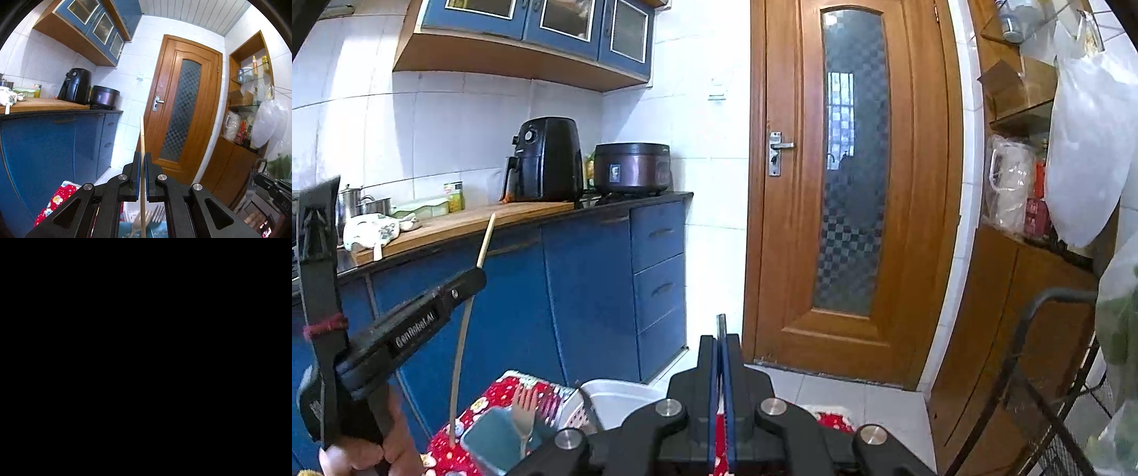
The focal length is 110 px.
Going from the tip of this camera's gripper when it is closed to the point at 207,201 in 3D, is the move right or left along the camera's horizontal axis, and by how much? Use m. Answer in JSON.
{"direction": "right", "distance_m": 0.040}

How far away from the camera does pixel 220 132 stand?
42.88 inches

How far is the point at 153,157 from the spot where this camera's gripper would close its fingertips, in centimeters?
129.1

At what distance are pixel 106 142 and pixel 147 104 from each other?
624mm

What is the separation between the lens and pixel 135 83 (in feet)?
4.224

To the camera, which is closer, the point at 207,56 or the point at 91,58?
the point at 91,58

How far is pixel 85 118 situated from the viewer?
66.1 cm

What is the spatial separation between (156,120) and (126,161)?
2.156 feet

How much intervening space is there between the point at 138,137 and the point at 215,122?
0.995m

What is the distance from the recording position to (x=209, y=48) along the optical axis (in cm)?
109.2

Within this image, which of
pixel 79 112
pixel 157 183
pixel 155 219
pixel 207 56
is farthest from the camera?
pixel 207 56

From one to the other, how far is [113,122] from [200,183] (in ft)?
4.190

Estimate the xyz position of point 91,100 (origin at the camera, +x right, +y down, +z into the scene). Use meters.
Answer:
(-0.524, -0.257, 1.036)

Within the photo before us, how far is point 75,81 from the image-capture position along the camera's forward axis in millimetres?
685

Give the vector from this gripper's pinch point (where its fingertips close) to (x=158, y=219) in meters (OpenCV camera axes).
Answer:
(0.026, 0.126, 0.012)

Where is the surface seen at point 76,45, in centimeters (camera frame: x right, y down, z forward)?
(-60.3, -71.7, 68.4)

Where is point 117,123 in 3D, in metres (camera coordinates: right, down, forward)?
(-0.315, -0.027, 1.345)

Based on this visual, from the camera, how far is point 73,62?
2.831 feet

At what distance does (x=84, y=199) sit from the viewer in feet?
0.159

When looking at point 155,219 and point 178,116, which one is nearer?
point 155,219

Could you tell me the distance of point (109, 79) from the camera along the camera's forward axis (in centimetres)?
131.4

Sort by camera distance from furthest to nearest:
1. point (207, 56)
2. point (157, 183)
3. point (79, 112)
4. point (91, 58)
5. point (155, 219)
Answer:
point (207, 56)
point (91, 58)
point (79, 112)
point (155, 219)
point (157, 183)

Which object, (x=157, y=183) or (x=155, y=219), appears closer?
(x=157, y=183)

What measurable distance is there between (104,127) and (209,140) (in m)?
1.223

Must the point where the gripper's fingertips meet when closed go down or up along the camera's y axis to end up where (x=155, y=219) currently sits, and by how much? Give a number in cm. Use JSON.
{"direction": "down", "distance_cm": 12.4}

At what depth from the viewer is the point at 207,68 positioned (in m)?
1.144

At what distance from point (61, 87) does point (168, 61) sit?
3.886 feet
